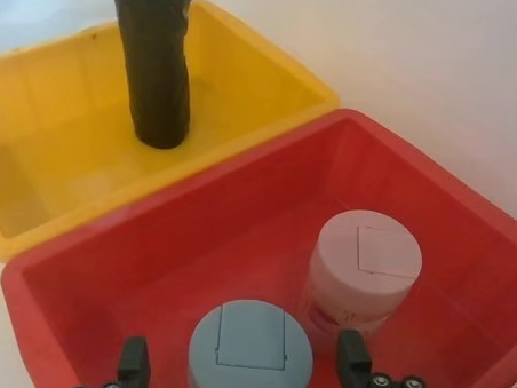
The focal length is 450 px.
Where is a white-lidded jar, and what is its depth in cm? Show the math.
Position in the image: (363, 271)
Endpoints: (310, 268), (401, 300)
Span in pixels = √((401 − 310)² + (300 − 268)²) = 96 px
Real span ≈ 4.5 cm
Distance = focal length × real span ÷ span in pixels = 450 × 4.5 ÷ 96 = 21.1 cm
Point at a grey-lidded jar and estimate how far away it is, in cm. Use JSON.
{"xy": [249, 361], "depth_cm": 17.8}
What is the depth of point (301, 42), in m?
0.415
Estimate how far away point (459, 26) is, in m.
0.294
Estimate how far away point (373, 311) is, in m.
0.215
